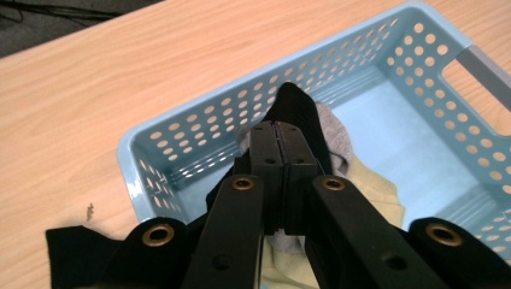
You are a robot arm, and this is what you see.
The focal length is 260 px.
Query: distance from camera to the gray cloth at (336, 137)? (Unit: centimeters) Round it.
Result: 25 centimeters
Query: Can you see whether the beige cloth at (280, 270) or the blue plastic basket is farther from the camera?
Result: the blue plastic basket
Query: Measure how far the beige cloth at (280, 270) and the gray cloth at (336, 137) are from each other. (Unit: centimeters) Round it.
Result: 13 centimeters
